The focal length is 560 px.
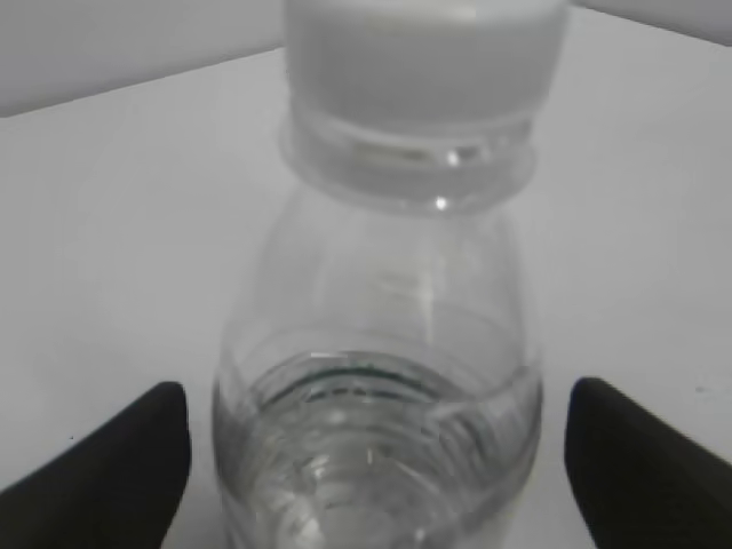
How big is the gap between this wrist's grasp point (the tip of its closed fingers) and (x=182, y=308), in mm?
110

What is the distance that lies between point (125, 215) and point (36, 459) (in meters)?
0.107

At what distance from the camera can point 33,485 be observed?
0.263 ft

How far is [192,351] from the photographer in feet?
0.627

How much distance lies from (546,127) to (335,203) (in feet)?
0.674

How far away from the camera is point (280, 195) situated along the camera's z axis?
282 millimetres

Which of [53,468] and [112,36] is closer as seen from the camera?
[53,468]

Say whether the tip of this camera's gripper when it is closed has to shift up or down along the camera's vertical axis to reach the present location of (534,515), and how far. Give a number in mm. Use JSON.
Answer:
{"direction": "down", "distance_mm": 47}

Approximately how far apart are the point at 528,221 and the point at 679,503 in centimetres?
24.6

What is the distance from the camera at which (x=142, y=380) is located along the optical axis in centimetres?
17.9

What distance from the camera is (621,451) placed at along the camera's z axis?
0.097m

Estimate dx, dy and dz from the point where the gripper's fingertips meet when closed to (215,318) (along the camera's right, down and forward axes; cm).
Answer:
(-5.9, -1.1, 8.6)

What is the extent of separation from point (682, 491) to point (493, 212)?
0.250 metres

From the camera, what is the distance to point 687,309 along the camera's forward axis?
0.919ft

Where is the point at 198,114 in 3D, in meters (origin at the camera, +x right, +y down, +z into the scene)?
(-0.095, -0.080, 0.314)

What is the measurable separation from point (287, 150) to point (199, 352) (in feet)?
0.525

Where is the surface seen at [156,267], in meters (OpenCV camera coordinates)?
(-0.081, 0.003, 0.214)

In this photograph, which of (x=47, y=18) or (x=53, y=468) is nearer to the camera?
(x=53, y=468)

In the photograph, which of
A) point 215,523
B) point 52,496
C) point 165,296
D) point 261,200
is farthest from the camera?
point 261,200

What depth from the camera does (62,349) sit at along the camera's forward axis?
18.1 centimetres

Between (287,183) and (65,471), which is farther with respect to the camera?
(287,183)

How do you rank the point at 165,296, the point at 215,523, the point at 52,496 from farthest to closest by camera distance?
the point at 165,296
the point at 215,523
the point at 52,496

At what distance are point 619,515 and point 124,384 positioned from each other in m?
0.142

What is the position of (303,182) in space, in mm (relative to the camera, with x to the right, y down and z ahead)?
(-36, -41, 304)

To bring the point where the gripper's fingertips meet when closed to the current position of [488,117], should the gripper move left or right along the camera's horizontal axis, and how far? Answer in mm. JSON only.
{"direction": "right", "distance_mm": 89}

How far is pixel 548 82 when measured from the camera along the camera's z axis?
49.0cm

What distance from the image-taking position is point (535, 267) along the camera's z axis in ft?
0.927
